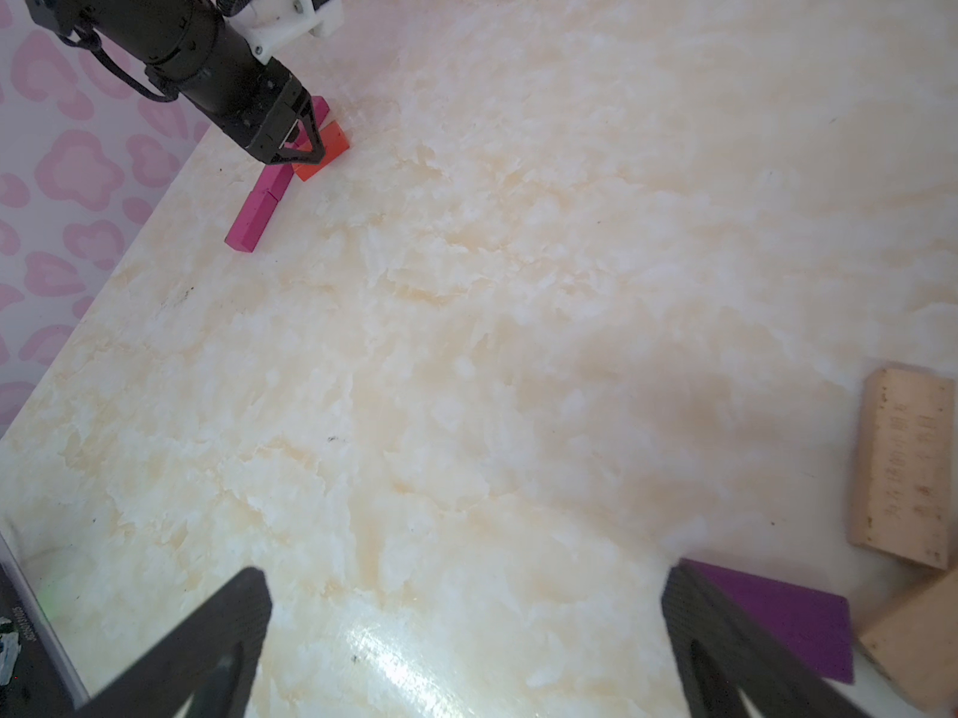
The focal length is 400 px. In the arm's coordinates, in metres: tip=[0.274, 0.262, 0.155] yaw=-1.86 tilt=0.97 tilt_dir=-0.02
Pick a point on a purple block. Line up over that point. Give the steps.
Purple block: pixel (785, 612)
Going straight down, the gripper lands at: (558, 581)
Gap right in the picture ≈ 0.096 m
Gap up in the picture ≈ -0.009 m
Picture right, in the arm's axes = (cos(yaw), sin(yaw)) = (cos(-1.86), sin(-1.86)) = (-0.285, -0.958)
Picture up, in the arm's axes = (-sin(yaw), cos(yaw)) = (0.958, -0.285)
Move = gap right · picture right + gap up · picture up = 0.096 · (-0.285, -0.958) + (-0.009) · (0.958, -0.285) = (-0.036, -0.089) m
Goal = tip + move = (0.274, 0.262) + (-0.036, -0.089) = (0.238, 0.173) m
Length of the move = √((-0.036)² + (-0.089)²) = 0.096 m
Lined up to begin with (within 0.02 m)? 0.096 ≥ 0.02, so no
